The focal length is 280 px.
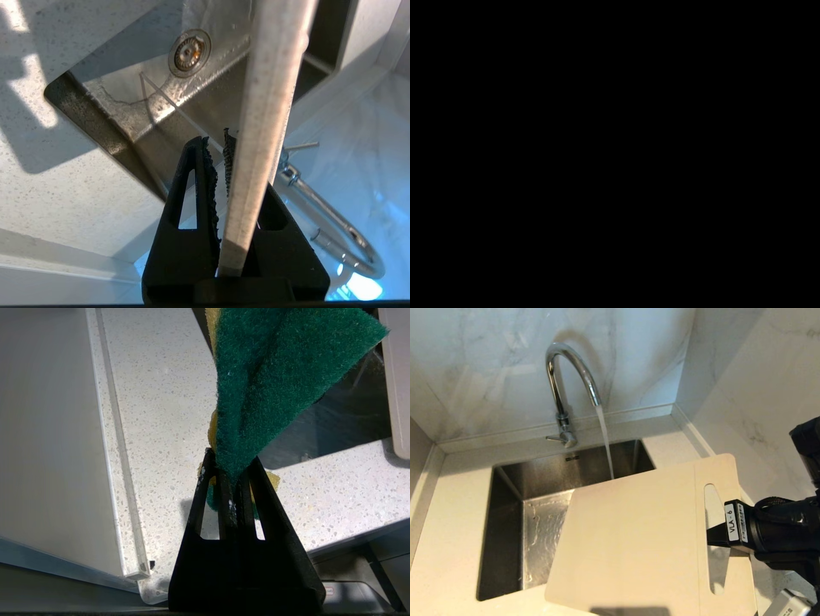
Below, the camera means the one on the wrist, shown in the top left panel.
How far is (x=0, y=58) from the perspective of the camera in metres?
0.212

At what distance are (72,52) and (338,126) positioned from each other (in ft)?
2.126

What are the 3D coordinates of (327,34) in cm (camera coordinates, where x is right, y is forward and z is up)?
(26.2, 60.4, 25.7)

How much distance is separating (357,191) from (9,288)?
662mm

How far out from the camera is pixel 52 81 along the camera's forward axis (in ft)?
0.847

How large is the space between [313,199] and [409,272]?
0.710ft

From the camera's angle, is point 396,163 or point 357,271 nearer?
point 357,271

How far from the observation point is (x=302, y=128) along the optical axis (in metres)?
0.711

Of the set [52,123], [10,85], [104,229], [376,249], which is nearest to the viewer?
[10,85]

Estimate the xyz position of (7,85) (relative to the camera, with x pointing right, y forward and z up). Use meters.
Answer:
(-0.172, 0.228, 0.059)

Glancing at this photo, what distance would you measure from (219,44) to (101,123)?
0.336 metres

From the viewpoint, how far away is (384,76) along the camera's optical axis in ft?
2.438

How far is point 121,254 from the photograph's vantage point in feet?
1.893

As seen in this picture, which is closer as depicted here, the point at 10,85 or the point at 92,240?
the point at 10,85

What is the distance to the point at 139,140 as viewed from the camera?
682 millimetres

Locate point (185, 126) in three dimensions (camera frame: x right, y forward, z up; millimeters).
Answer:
(-49, 673, 66)

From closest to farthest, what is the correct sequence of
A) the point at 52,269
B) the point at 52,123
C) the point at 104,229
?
the point at 52,123 → the point at 52,269 → the point at 104,229

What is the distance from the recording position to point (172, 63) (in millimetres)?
614

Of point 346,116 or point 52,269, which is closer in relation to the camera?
point 52,269

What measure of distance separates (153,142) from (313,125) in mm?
406

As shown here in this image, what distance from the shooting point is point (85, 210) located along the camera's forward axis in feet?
1.341

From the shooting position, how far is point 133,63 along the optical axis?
1.795ft

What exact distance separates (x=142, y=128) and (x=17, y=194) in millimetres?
389
